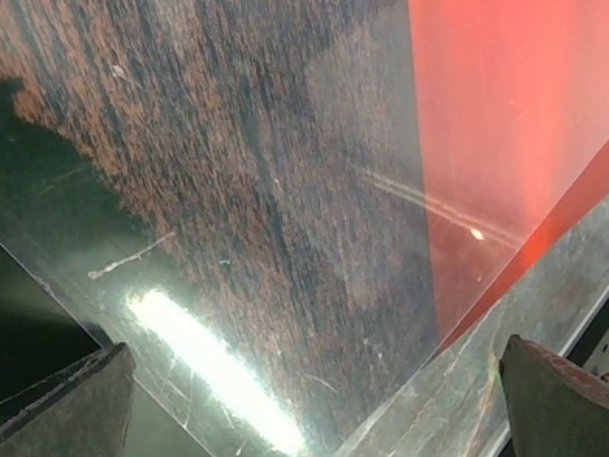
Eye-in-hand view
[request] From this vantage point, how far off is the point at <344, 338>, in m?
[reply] 0.207
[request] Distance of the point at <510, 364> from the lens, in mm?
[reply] 140
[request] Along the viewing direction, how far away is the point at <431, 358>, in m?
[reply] 0.250
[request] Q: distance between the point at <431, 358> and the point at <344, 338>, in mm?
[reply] 58
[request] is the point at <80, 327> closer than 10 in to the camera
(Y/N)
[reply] Y
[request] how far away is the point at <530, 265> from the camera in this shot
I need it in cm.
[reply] 28.2
